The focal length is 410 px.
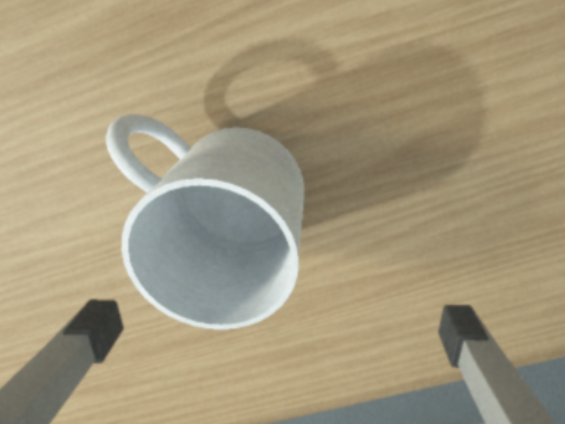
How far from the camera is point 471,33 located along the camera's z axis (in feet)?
0.819

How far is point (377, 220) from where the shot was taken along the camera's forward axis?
0.306 meters

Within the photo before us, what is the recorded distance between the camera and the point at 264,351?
36.9 centimetres

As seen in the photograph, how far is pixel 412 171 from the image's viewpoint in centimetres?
28.8

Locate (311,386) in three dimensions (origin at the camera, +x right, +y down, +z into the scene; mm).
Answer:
(29, 170, 384)

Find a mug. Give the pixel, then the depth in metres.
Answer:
(211, 228), 0.316 metres

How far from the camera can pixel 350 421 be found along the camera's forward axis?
1.556 meters

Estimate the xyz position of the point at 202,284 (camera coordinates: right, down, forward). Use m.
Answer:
(-0.049, 0.047, 0.262)

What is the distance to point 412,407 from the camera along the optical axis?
1499 mm

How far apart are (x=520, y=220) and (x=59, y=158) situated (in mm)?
337

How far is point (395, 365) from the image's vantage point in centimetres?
36.5

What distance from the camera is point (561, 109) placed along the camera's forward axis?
0.858ft
